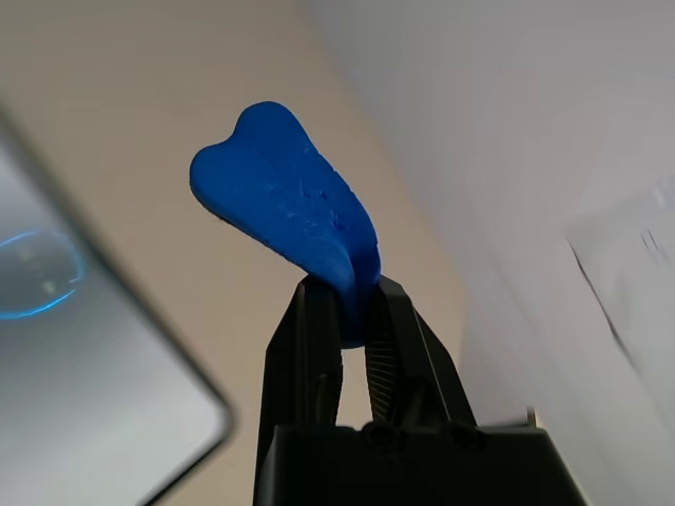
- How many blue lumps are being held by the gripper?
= Just one
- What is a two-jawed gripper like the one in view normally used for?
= Grasping and holding objects
- need distance the spot at pixel (444, 415) to the spot at (290, 206)
Report lengths in mm.
= 66
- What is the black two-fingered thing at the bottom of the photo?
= It is the robot's gripper.
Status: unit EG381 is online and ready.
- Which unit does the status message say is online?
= The status message says unit EG381 is online.
